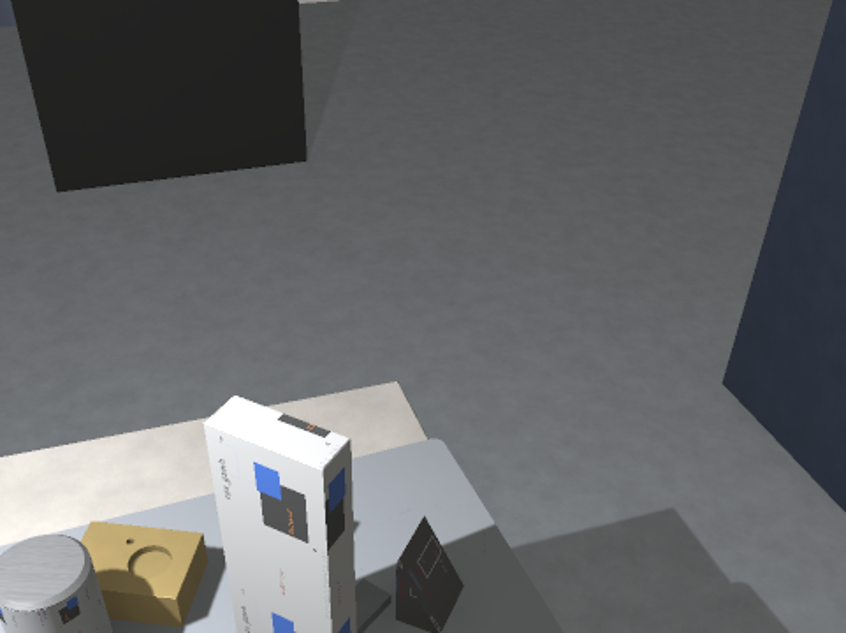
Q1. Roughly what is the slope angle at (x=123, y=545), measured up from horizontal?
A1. 4 deg.

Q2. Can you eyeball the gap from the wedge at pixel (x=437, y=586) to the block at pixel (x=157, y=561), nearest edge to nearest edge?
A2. 18 cm.

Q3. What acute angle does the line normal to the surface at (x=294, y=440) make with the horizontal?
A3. 90 deg.

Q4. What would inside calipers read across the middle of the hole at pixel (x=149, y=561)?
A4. 4 cm.

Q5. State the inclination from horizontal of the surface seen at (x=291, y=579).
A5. 90 deg.

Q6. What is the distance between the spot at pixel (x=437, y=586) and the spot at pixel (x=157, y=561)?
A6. 24 cm.

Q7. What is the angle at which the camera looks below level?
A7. 34 deg.

